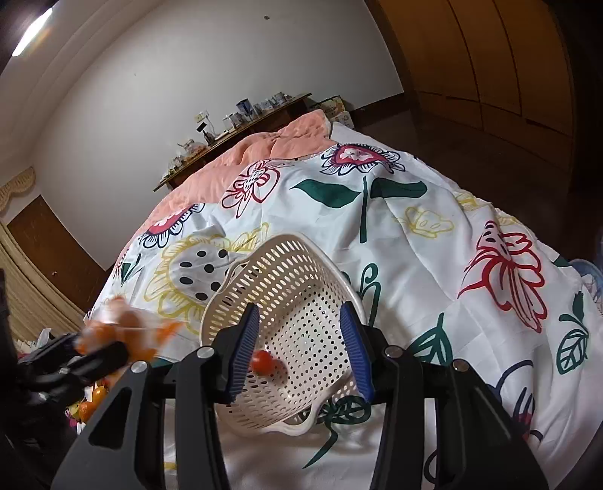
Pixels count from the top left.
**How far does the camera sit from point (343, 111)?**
Approx. 2.429 m

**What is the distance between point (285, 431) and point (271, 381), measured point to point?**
Approx. 0.096 m

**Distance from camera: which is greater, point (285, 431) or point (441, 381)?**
Point (285, 431)

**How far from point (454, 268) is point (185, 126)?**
Approx. 2.968 m

